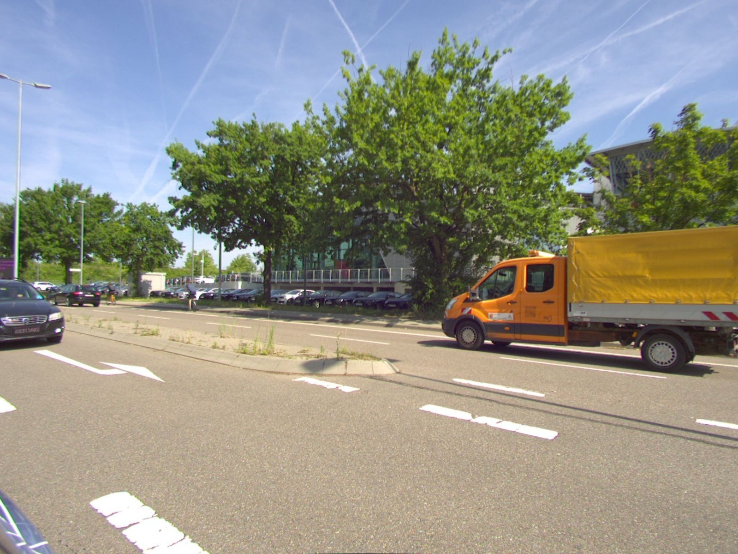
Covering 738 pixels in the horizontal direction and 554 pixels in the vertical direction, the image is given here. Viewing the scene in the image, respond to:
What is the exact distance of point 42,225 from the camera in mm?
51128

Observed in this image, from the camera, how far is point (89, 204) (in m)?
55.7

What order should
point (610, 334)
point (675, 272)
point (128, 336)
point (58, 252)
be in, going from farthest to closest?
point (58, 252) > point (128, 336) > point (610, 334) > point (675, 272)

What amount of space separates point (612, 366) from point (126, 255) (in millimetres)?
42744

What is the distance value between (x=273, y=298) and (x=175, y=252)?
1478 centimetres

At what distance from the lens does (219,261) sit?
3105cm

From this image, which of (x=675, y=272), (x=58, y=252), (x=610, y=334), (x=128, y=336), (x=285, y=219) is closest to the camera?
(x=675, y=272)

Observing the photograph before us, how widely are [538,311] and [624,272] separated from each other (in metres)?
1.87

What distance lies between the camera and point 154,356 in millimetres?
8947

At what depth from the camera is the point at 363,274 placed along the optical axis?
46.5 metres

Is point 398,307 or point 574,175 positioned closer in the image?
point 574,175

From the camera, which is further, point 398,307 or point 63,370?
point 398,307

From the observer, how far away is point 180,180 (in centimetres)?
2728

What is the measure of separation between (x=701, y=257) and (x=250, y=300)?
30564 millimetres

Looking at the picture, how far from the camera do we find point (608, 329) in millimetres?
9911

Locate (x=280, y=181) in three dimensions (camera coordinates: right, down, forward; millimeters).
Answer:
(-4938, -5149, 25571)

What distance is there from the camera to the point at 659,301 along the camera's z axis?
8.35 m

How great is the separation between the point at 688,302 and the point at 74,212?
61499 mm

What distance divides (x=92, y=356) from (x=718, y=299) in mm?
11453

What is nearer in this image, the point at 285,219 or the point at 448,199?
the point at 448,199

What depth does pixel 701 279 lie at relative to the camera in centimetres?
800

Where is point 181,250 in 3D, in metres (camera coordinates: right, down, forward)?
(-17.47, -2.34, 42.75)

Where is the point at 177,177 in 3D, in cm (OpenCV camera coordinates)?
(-1162, -587, 2774)
